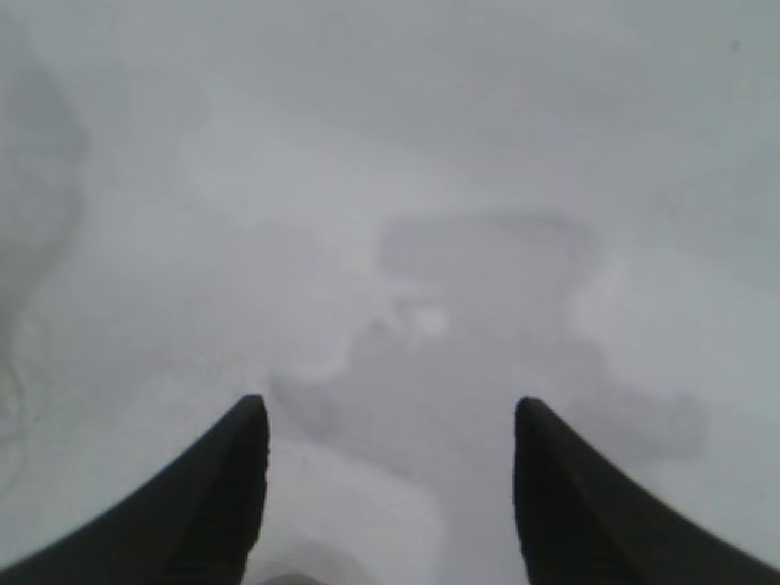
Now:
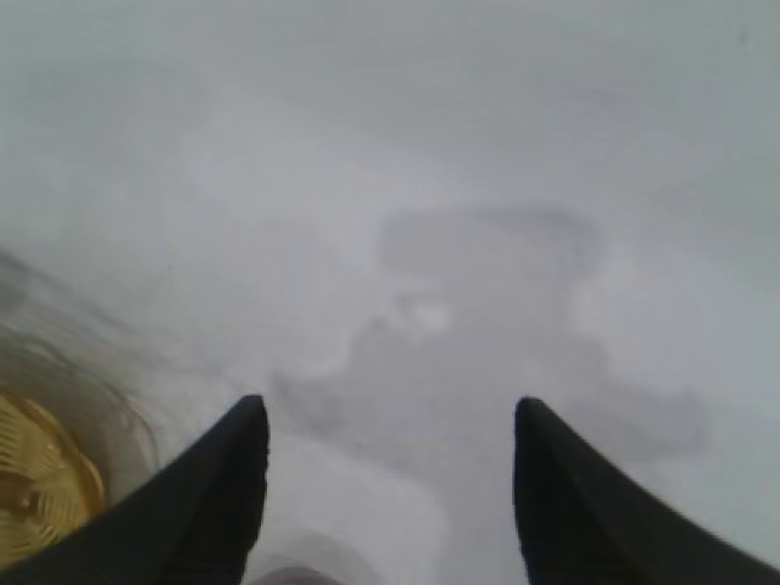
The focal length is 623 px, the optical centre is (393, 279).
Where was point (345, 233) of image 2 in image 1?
[342, 236]
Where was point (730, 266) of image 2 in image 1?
[727, 268]
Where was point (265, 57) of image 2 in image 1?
[261, 61]
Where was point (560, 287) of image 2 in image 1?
[557, 290]
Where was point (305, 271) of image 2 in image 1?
[301, 274]
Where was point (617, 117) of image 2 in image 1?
[613, 121]
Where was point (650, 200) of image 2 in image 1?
[646, 203]
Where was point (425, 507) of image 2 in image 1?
[423, 512]
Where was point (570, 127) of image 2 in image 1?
[567, 130]
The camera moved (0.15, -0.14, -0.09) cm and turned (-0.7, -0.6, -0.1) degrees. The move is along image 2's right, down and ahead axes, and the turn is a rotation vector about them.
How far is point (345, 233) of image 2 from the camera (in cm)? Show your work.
In image 1: (342, 236)
Lens distortion: small
Without the rotation = (342, 236) rotated by (0.7, 0.6, 0.1) degrees = (349, 228)
Parallax in y = 228 - 233 = -5 px, too small to triangulate
Depth ≈ 25.3 cm
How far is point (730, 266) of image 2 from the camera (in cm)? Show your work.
In image 1: (727, 268)
Lens distortion: small
Without the rotation = (727, 268) rotated by (0.7, 0.6, 0.1) degrees = (736, 261)
Parallax in x = 736 - 730 = 6 px, too small to triangulate
Depth ≈ 23.2 cm
